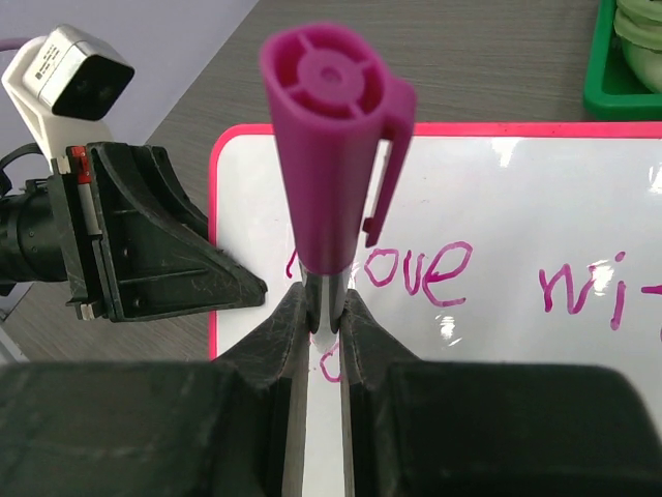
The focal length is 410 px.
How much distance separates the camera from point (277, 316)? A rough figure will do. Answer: 0.11 m.
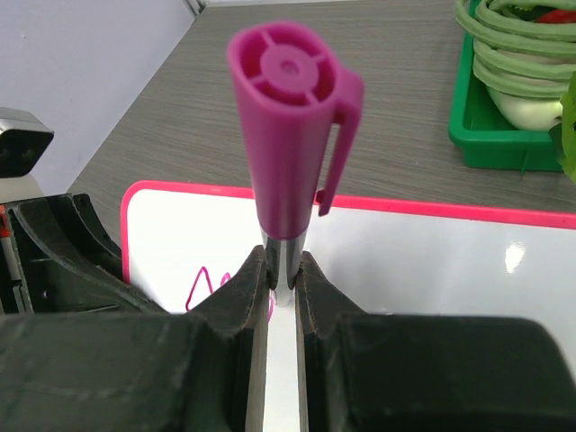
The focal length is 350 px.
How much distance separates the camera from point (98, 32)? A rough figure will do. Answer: 0.61 m.
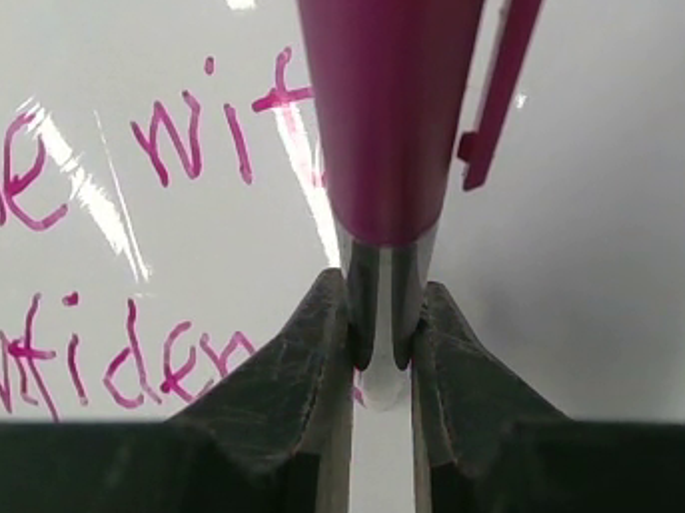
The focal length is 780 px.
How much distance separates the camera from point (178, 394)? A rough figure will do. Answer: 0.22 m.
